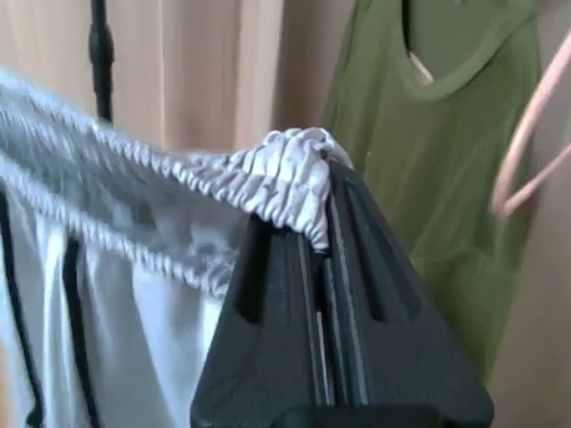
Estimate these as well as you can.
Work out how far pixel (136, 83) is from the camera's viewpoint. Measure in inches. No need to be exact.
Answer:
32
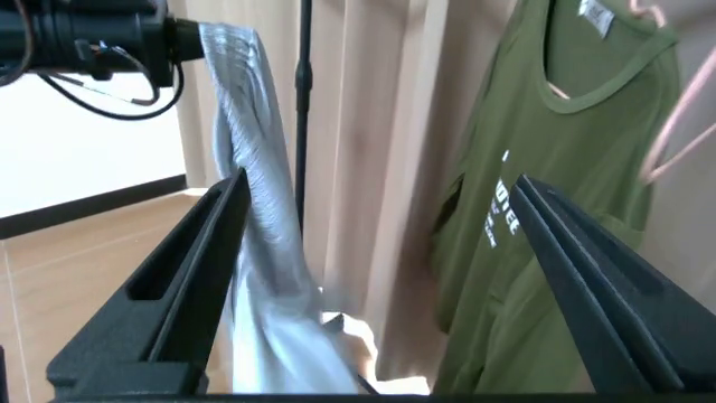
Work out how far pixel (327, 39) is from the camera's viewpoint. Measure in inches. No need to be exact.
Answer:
31
